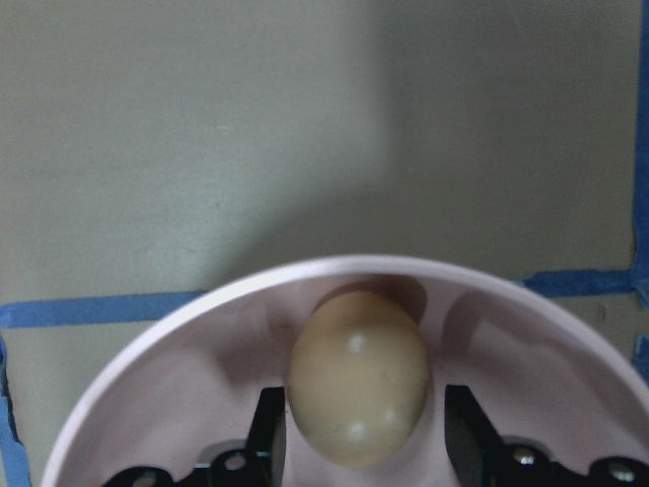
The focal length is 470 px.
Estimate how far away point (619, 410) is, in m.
0.171
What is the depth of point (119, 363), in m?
0.171
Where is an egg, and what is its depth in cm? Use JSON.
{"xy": [357, 380], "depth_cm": 13.8}
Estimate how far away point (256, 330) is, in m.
0.167
